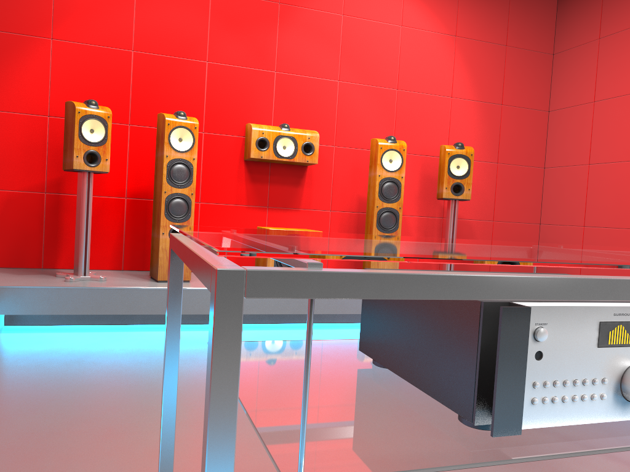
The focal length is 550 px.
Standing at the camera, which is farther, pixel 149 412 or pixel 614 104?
pixel 614 104

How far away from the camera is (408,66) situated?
4.37 meters

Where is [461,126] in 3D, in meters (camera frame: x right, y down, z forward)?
(1.22, -0.92, 4.55)

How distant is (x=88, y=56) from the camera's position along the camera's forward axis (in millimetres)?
3613

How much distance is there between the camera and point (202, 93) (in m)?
3.86

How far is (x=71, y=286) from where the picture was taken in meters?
2.93

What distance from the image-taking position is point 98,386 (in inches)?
83.6

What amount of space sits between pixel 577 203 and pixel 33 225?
13.5 ft

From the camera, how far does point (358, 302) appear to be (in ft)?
11.4

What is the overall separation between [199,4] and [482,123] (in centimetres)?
245

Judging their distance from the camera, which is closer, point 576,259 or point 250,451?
point 576,259

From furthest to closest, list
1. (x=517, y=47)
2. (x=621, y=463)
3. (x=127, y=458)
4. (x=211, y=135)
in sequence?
(x=517, y=47) → (x=211, y=135) → (x=621, y=463) → (x=127, y=458)

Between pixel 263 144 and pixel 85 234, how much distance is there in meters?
1.42

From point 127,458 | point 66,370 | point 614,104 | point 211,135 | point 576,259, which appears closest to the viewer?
point 576,259

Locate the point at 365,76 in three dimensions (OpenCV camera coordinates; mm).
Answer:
(396, -1245, 4253)

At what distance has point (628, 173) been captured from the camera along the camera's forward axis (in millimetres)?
4031

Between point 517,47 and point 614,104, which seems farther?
point 517,47

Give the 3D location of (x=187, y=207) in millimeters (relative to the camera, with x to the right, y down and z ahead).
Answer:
(-783, -175, 3346)

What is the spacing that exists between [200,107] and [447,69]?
2051 mm

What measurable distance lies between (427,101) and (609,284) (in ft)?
13.3

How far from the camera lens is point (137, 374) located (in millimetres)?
2303

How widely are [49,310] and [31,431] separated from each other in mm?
1353

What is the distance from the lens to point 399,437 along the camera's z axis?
0.61m
